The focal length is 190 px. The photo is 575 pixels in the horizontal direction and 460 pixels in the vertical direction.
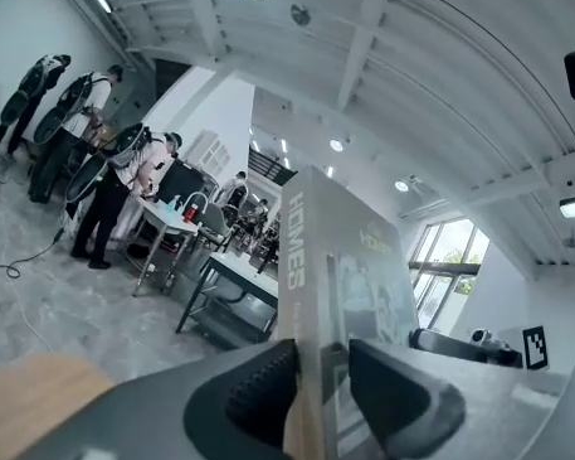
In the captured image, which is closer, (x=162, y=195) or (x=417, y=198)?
(x=162, y=195)

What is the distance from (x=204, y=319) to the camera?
1.57 metres

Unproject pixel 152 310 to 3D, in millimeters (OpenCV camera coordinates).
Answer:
(-1214, 676, 1469)

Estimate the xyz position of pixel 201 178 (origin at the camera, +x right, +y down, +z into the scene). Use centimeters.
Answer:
(-102.1, -61.5, 221.4)

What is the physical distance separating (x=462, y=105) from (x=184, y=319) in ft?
9.66

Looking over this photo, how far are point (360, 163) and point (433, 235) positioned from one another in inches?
153.33

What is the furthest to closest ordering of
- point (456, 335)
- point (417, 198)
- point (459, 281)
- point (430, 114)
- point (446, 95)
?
point (417, 198), point (459, 281), point (456, 335), point (430, 114), point (446, 95)

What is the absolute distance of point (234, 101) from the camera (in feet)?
10.58

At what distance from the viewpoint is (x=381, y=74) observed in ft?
4.54

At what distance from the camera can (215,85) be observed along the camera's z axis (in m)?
2.02

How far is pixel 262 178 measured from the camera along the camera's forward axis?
752.3cm

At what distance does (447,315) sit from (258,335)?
4.39m

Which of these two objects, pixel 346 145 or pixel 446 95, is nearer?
pixel 446 95

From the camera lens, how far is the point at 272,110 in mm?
7155

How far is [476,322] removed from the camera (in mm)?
2178

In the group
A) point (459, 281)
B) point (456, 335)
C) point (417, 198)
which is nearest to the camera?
point (456, 335)

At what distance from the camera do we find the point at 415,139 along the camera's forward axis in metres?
1.75

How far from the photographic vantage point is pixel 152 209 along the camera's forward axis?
5.164ft

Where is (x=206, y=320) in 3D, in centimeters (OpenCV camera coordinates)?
(-74.1, 79.0, 157.2)

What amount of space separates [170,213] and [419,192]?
7186mm

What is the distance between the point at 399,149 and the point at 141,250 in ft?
9.63

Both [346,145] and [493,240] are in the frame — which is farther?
[346,145]

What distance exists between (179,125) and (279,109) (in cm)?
634.8
